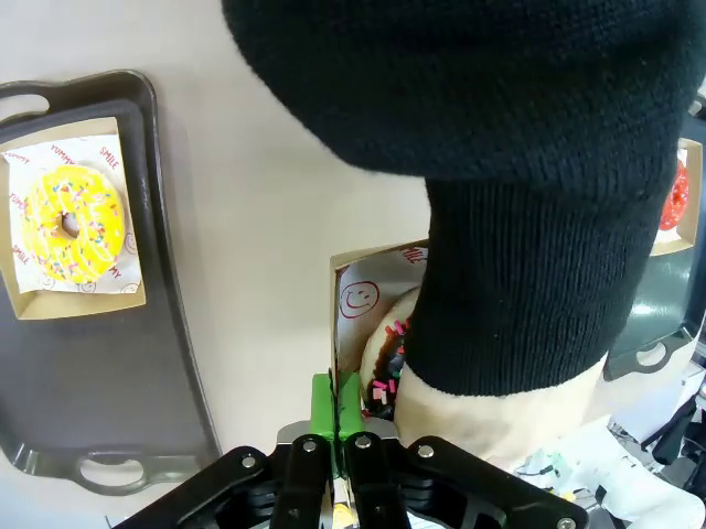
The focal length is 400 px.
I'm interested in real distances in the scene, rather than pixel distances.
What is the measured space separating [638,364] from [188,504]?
63.6cm

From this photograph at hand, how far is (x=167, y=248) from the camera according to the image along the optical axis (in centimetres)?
30.5

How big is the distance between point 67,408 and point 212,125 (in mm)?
321

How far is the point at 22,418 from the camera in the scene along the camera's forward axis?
0.320 metres

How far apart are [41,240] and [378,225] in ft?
0.924

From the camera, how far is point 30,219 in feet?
0.765

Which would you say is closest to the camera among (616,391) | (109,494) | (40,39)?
(40,39)

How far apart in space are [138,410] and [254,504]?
0.323 meters

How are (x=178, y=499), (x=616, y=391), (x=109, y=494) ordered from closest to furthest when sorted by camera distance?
(x=178, y=499) < (x=109, y=494) < (x=616, y=391)

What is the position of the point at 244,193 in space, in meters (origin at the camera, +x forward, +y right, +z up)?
(0.312, -0.083, 0.064)

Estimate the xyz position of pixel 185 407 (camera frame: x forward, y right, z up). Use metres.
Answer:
(0.357, -0.158, -0.133)

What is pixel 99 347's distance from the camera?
0.318 m

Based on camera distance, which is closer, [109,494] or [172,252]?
[172,252]

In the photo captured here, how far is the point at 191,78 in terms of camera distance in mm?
273

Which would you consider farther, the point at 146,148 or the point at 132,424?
the point at 132,424

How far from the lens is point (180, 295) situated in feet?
1.072

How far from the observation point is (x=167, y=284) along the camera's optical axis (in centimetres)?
31.5

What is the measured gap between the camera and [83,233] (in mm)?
249

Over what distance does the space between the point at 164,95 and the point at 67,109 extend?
3.39 inches

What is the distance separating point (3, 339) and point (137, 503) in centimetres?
25.5

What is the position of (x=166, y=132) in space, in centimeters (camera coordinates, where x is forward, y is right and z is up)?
(28.2, -14.3, 11.0)

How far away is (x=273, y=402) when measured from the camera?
0.381m

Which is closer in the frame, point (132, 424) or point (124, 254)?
point (124, 254)
